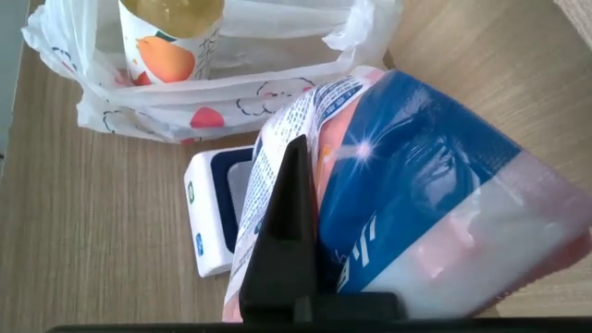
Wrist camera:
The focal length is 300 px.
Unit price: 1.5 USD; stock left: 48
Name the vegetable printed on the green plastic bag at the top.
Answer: The bag is white, with red fruit-like prints.
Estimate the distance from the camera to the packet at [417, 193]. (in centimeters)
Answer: 6
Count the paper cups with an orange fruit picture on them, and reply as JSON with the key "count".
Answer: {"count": 1}
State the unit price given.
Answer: The unit price is 1.5 USD.
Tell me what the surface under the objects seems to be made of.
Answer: It seems to be made of wood or a wood-look laminate.
